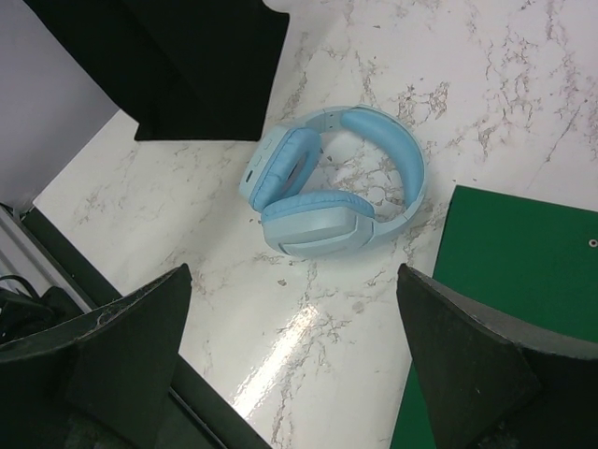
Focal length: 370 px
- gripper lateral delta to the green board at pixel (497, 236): 18.5 centimetres right
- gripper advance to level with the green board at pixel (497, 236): 12.5 centimetres
